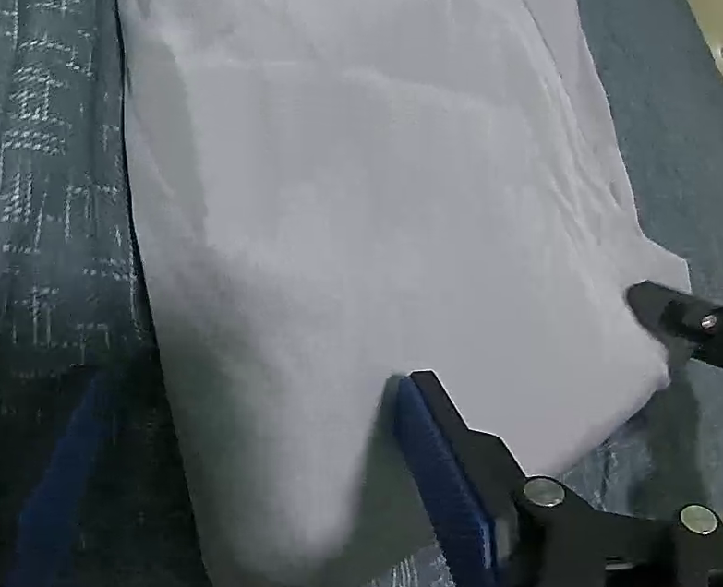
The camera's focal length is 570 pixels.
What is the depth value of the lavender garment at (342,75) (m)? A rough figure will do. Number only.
0.14
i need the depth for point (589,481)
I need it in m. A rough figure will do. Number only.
0.25
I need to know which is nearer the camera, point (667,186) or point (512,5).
point (512,5)
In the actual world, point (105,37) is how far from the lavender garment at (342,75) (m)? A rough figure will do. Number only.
0.07
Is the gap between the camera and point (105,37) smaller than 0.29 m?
yes
